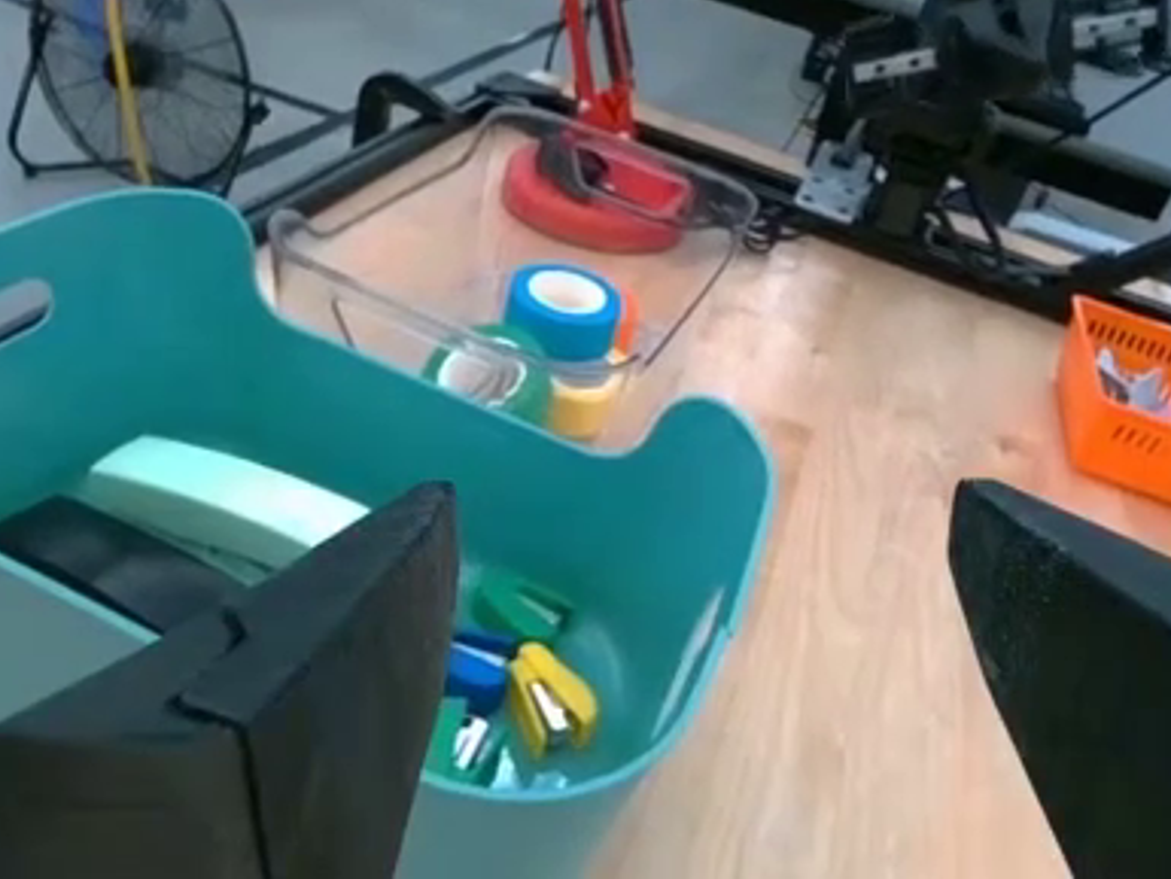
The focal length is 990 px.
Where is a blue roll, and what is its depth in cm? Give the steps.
Location: (564, 302)
Edge pixels: (509, 294), (616, 329)
Size in pixels = √((616 − 509)² + (329 − 294)²) = 113 px
Real size ≈ 5.8 cm
Distance = focal length × real size ÷ size in pixels = 990 × 5.8 ÷ 113 = 50.8 cm
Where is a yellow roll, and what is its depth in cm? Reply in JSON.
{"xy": [579, 403], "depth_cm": 48.9}
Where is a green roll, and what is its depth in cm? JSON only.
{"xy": [485, 378], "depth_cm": 38.6}
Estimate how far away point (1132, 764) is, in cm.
7.5
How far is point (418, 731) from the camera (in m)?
0.09
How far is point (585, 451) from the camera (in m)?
0.37
